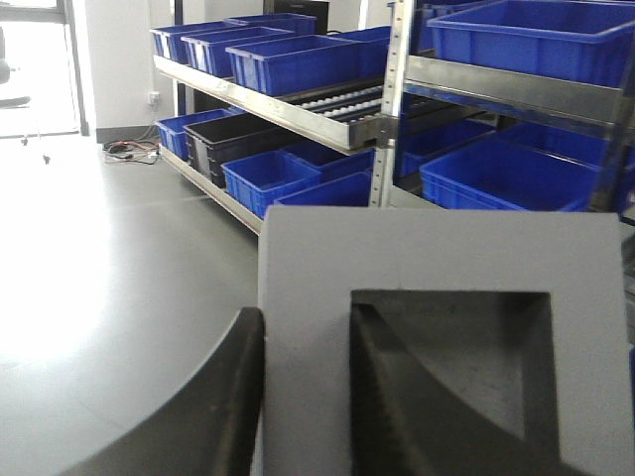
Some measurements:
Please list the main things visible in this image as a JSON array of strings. ["blue bins", "metal shelving rack", "grey frame-like object", "dark blurred gripper fingers", "grey floor", "white wall", "cables"]
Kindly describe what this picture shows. The picture shows a grey object with a rectangular opening close to the camera, with dark, blurred gripper fingers in front of it and metal racks of blue bins standing on a grey floor behind.
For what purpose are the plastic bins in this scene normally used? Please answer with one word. Storage
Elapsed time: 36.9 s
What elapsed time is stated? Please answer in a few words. 36.9 seconds
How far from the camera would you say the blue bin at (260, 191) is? ~2.07 m
